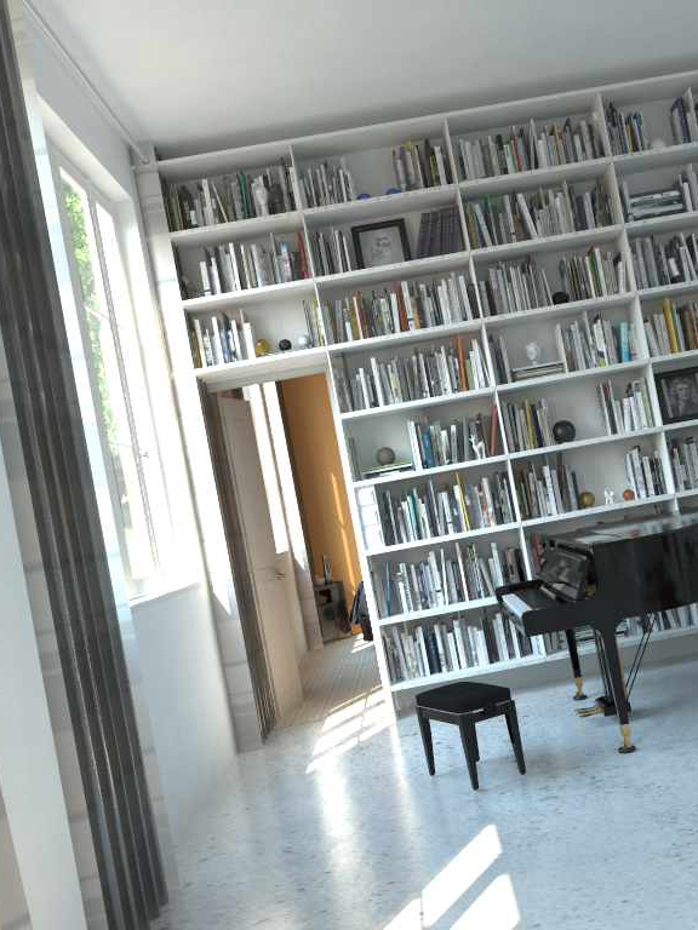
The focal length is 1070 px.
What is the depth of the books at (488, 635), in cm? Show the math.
Opposite edges: (483, 607), (494, 662)
Actual size ≈ 30.7 cm
Apparent size = √((494 − 483)² + (662 − 607)²) = 56 px
Distance = focal length × actual size / apparent size = 1070 × 30.7 / 56 = 586.6 cm
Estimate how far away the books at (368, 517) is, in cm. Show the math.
Opposite edges: (364, 486), (375, 547)
Actual size ≈ 33.3 cm
Apparent size = √((375 − 364)² + (547 − 486)²) = 62 px
Distance = focal length × actual size / apparent size = 1070 × 33.3 / 62 = 574.7 cm
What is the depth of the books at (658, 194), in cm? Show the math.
Opposite edges: (629, 197), (680, 193)
Actual size ≈ 28.1 cm
Apparent size = √((680 − 629)² + (197 − 193)²) = 51 px
Distance = focal length × actual size / apparent size = 1070 × 28.1 / 51 = 589.5 cm
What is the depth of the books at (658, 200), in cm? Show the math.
Opposite edges: (630, 203), (680, 197)
Actual size ≈ 28.1 cm
Apparent size = √((680 − 630)² + (203 − 197)²) = 50 px
Distance = focal length × actual size / apparent size = 1070 × 28.1 / 50 = 601.3 cm
